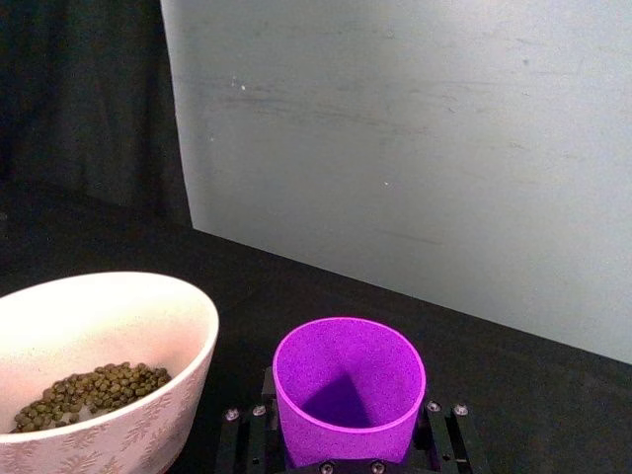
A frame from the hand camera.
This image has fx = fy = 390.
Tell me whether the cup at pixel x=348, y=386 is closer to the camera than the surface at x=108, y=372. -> Yes
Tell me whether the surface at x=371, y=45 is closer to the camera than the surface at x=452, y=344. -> No
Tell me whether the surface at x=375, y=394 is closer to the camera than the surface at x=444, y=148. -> Yes
